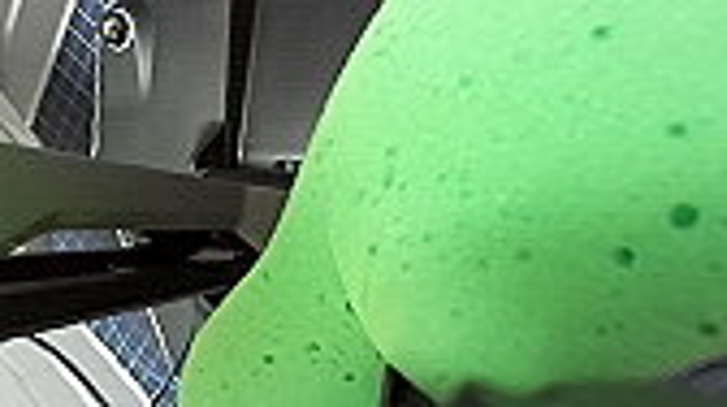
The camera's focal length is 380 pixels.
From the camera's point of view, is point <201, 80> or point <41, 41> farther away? point <41, 41>
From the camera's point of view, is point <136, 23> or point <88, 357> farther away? point <88, 357>
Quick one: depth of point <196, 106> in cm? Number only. 47.9
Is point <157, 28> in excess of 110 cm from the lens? nope
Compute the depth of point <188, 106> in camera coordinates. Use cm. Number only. 48.5
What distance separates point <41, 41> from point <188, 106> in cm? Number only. 75.6
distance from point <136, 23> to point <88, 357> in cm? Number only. 93.8
